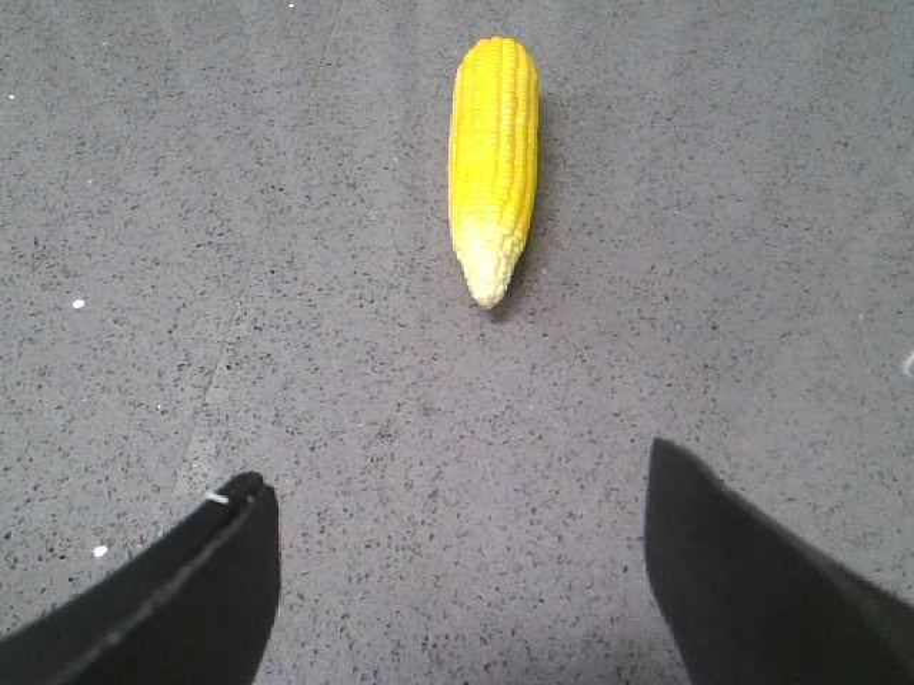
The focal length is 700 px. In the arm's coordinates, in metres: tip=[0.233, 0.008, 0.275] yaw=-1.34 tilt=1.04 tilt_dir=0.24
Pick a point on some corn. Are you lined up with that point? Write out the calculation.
Corn: at (496, 84)
Where the gripper would land if lowered vertically: below the image
Error right in the image ≈ 0.020 m
Error up in the image ≈ 0.295 m
Image right, in the arm's axes = (cos(yaw), sin(yaw)) = (cos(-1.34), sin(-1.34)) = (0.229, -0.973)
Image up, in the arm's axes = (-sin(yaw), cos(yaw)) = (0.973, 0.229)
Move = error right × image right + error up × image up = 0.020 × (0.229, -0.973) + 0.295 × (0.973, 0.229) = (0.292, 0.048) m
Goal = tip + move = (0.233, 0.008) + (0.292, 0.048) = (0.525, 0.056) m
Distance to move = √(0.292² + 0.048²) = 0.296 m
Lined up (within 0.02 m)? 0.296 ≥ 0.02, so no
